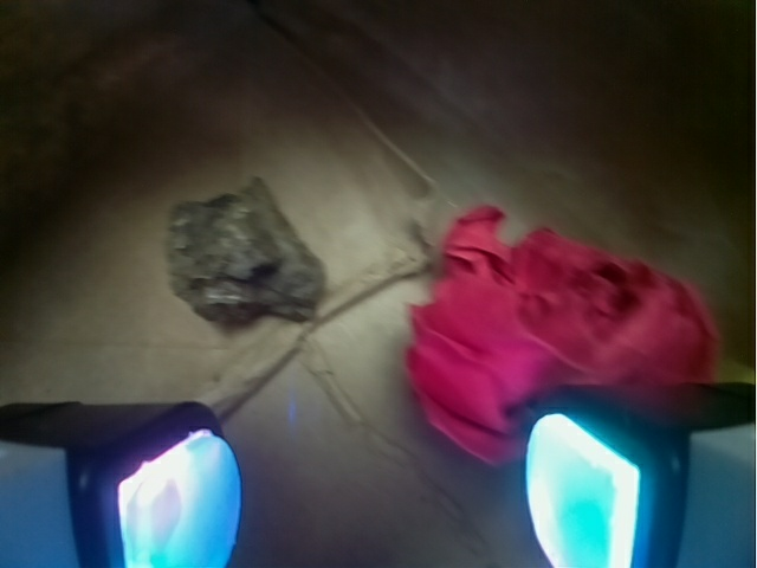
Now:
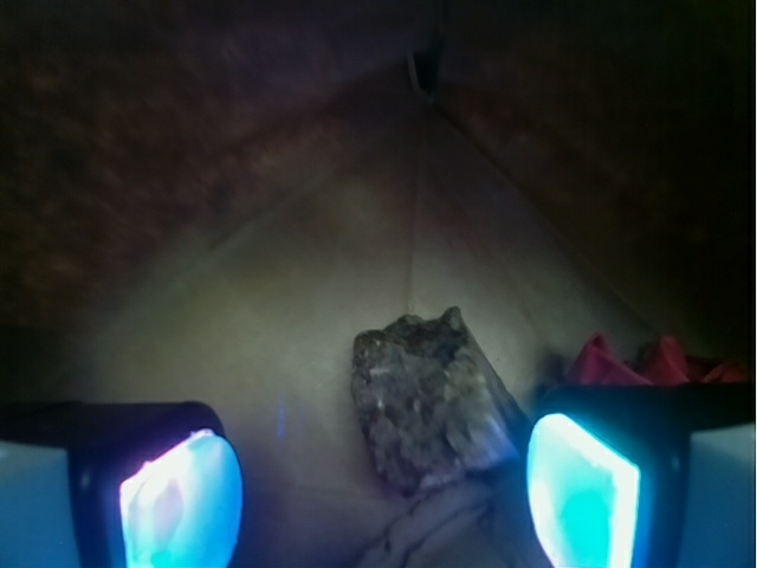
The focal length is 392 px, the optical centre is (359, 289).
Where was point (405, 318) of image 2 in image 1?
[226, 195]
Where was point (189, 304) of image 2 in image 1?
[58, 210]
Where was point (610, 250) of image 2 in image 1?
[415, 125]
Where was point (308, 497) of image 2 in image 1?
[162, 353]
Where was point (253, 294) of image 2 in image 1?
[109, 194]
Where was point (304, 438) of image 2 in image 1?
[156, 306]
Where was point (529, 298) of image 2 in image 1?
[342, 173]
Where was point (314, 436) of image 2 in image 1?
[164, 303]
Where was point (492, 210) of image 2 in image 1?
[311, 100]
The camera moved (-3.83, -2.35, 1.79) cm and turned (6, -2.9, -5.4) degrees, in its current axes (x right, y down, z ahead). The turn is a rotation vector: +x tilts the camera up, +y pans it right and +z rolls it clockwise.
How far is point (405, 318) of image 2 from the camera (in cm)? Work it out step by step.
Same point in image 1: (226, 195)
Lens distortion: small
Corrected for the turn = (226, 195) rotated by (-6, 2.9, 5.4) degrees = (257, 228)
Disparity in x = 257 - 405 = -148 px
Pixels from centre = 257 - 359 = -102 px
Depth = (focal length * move right - pixels from centre * move ahead) / disparity = (392 * (-3.83) - (-102) * 1.79) / (-148) = (-1501.36 - (-182.58)) / (-148) = -1318.78 / (-148) = 8.9 cm
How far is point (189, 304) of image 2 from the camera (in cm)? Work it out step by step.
Same point in image 1: (58, 210)
Lens distortion: too large to triangulate
Depth by eye ~ 9.8 cm
